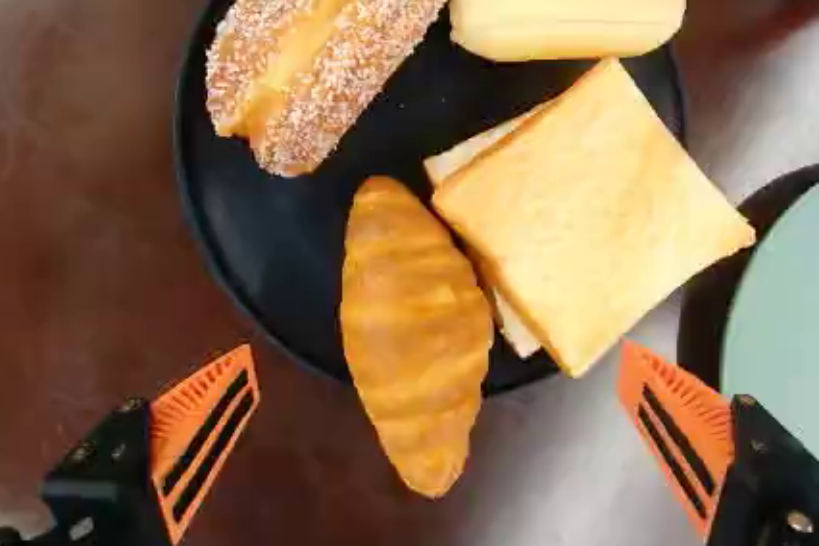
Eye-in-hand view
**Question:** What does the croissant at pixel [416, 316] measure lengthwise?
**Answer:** 12.8 cm

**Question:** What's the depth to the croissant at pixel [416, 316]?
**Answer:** 18.5 cm

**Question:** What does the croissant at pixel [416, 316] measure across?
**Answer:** 6.4 cm

